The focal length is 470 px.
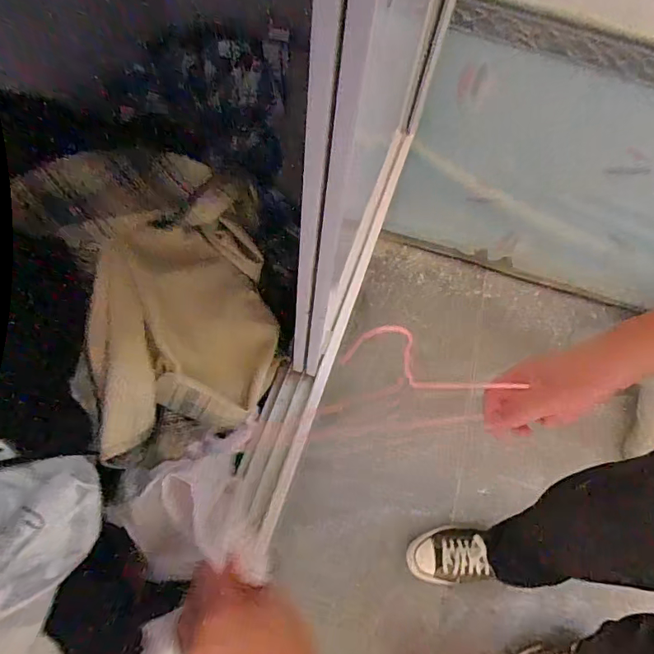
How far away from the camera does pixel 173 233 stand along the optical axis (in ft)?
2.135

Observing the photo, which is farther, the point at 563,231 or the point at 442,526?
the point at 563,231

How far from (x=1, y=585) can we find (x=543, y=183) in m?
1.167

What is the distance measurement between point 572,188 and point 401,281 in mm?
492

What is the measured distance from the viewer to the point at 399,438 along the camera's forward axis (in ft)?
3.784

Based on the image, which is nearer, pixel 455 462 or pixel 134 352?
pixel 134 352

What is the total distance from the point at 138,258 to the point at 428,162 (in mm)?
737

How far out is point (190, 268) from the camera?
662mm

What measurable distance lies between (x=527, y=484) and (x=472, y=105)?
0.857 m

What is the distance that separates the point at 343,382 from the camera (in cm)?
121.0

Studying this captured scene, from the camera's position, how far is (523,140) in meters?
1.009

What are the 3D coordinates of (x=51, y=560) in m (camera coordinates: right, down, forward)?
(-0.266, 0.225, 0.452)

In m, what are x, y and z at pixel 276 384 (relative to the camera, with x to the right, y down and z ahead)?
(-0.074, 0.084, 0.684)

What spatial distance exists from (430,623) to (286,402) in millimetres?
660

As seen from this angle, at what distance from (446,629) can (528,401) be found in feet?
2.541

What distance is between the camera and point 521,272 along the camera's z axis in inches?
52.24

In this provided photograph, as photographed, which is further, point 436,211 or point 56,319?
point 436,211

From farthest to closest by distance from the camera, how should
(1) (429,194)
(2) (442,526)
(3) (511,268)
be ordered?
(3) (511,268), (1) (429,194), (2) (442,526)

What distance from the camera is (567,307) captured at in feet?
4.359

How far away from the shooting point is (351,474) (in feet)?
3.669

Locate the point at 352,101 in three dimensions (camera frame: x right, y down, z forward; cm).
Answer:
(5.8, -50.6, 105.2)

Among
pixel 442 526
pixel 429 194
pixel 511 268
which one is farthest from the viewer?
pixel 511 268

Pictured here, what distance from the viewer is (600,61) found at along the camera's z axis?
853mm
